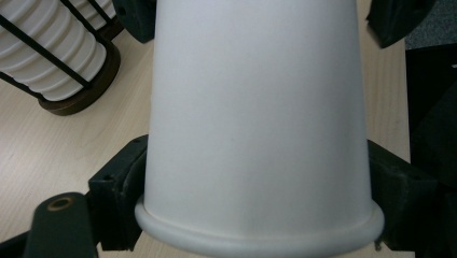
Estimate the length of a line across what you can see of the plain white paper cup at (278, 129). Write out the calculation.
True size: about 5.6 cm
Edge pixels: (150, 129), (364, 129)
Size in the image = 364 - 150 = 214 px
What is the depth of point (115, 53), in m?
0.262
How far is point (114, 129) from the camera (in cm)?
22.3
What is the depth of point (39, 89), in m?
0.233
